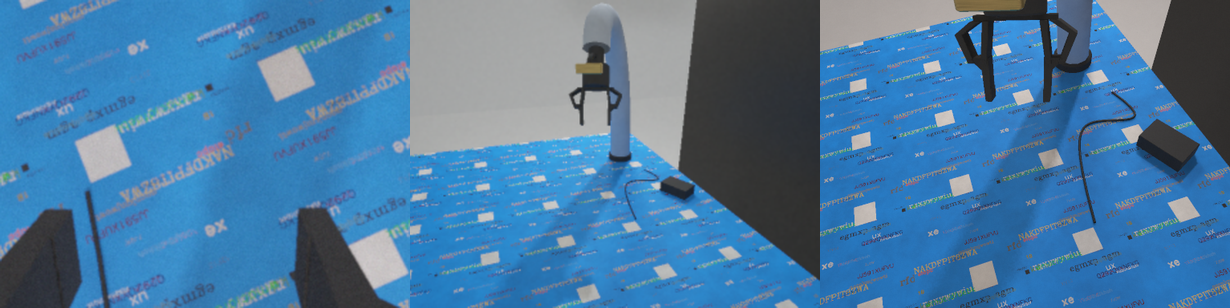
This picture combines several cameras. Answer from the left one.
[request] Give me the range from the camera to pixel (241, 7). Answer in m. Use a full sentence.
[reply] Looking through the camera, pixel (241, 7) is about 0.410 meters away.
[request] Give me the range from the camera to pixel (108, 146). Answer in m. Use a full sentence.
[reply] Looking through the camera, pixel (108, 146) is about 0.399 meters away.
[request] Give me the range from the camera to pixel (191, 170). Answer in m. Use a full sentence.
[reply] Looking through the camera, pixel (191, 170) is about 0.391 meters away.
[request] Give me the range from the camera to pixel (128, 286). Answer in m. Use a full sentence.
[reply] Looking through the camera, pixel (128, 286) is about 0.380 meters away.
[request] What's the 3D distance pixel (191, 170) to pixel (128, 286) in m? Use a full sentence.
[reply] The distance from pixel (191, 170) to pixel (128, 286) is 0.111 meters.
